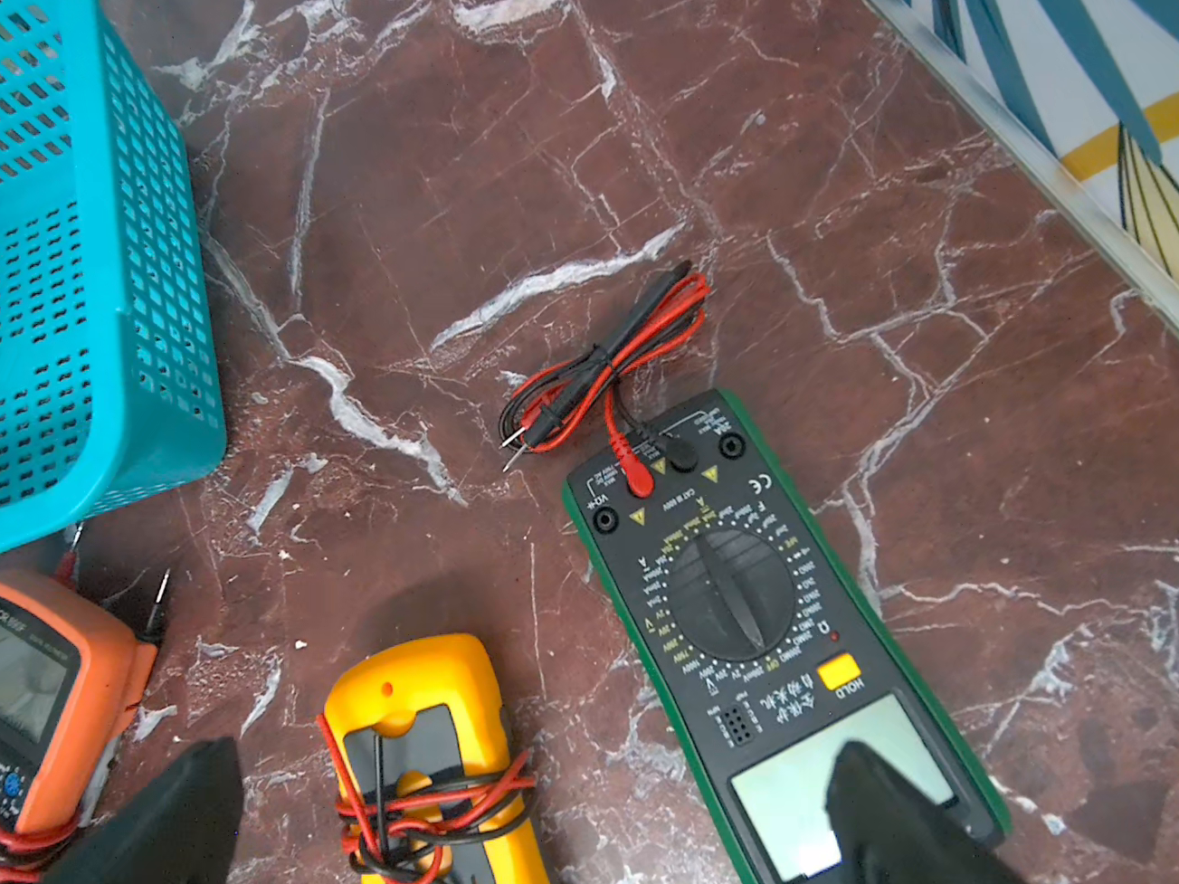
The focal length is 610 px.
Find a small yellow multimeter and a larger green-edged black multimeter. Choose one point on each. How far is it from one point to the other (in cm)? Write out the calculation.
Small yellow multimeter: at (444, 856), depth: about 21.9 cm
Larger green-edged black multimeter: at (776, 664), depth: about 21.8 cm
Gap across the image: about 13.5 cm
Depth gap = 21.9 - 21.8 = 0.1 cm
Straight-line distance = sqrt(gap across the image^2 + depth gap^2) = sqrt(13.5^2 + 0.1^2) = 13.5 cm
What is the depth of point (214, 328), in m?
0.326
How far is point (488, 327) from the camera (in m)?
0.296
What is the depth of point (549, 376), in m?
0.266
